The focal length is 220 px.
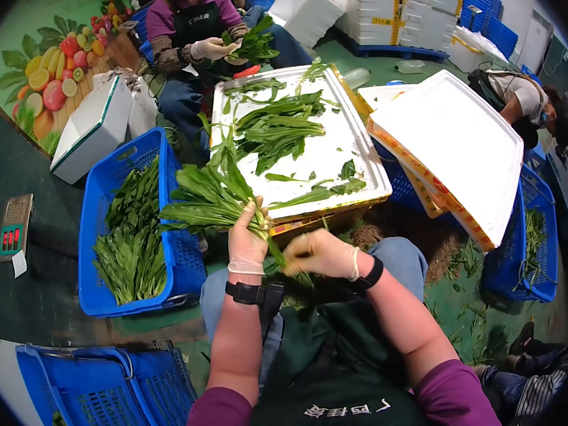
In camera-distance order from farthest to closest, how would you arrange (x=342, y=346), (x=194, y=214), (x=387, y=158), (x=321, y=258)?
(x=387, y=158) → (x=342, y=346) → (x=194, y=214) → (x=321, y=258)

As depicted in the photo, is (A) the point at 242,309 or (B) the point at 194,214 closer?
(A) the point at 242,309

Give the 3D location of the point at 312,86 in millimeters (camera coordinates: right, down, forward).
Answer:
(110, -462, 701)

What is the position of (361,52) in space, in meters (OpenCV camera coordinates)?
(0.611, -1.228, 1.260)

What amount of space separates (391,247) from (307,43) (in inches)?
63.87

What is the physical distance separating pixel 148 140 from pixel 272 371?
0.835 m

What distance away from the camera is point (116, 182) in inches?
28.19

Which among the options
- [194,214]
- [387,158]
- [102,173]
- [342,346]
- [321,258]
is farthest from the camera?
[102,173]

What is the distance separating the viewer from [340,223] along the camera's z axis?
0.722 meters

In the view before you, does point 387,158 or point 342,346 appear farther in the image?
point 387,158

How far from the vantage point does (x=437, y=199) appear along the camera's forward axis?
0.423 metres

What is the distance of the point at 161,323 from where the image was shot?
0.759m

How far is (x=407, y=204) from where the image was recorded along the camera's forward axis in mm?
701

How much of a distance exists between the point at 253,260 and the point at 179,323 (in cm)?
68.7

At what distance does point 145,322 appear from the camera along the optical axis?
75.7cm

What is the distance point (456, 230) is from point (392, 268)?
626mm

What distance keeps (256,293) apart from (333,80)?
2.376ft

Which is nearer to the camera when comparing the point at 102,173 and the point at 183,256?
the point at 183,256

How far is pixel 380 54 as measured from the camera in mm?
1320

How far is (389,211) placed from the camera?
712mm

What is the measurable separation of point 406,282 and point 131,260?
726 mm

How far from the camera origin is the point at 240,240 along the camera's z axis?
14.63 inches

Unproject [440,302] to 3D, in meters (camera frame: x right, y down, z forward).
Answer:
(0.646, 0.370, 0.665)
